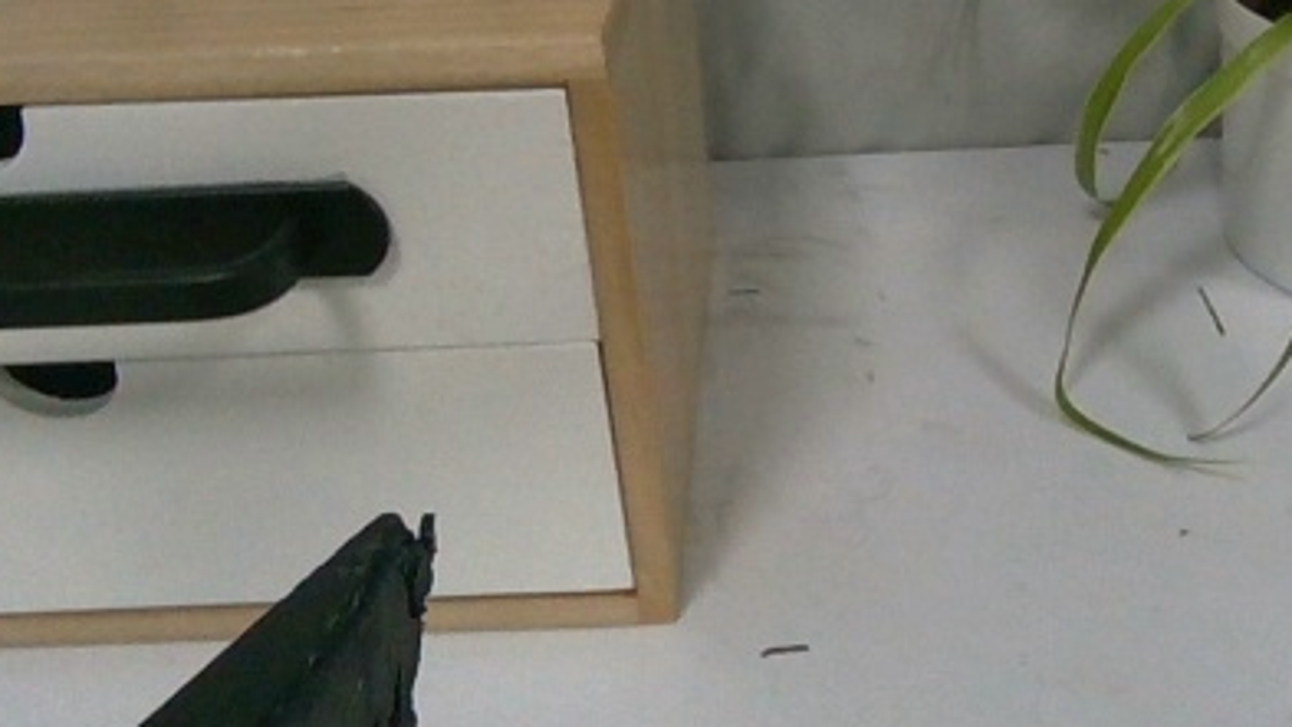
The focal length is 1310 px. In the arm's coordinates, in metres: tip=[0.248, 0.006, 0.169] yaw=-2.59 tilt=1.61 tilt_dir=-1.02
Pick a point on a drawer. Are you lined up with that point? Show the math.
Drawer: at (484, 195)
Spot straight below the gripper: below the image
Error right in the image ≈ -0.095 m
Error up in the image ≈ 0.236 m
Image right, in the arm's axes = (cos(yaw), sin(yaw)) = (cos(-2.59), sin(-2.59)) = (-0.852, -0.524)
Image up, in the arm's axes = (-sin(yaw), cos(yaw)) = (0.524, -0.852)
Move = error right × image right + error up × image up = -0.095 × (-0.852, -0.524) + 0.236 × (0.524, -0.852) = (0.205, -0.151) m
New position = tip + move = (0.248, 0.006) + (0.205, -0.151) = (0.453, -0.145) m
Distance to move = √(0.205² + (-0.151)²) = 0.255 m
Lined up (within 0.02 m)? 0.255 ≥ 0.02, so no
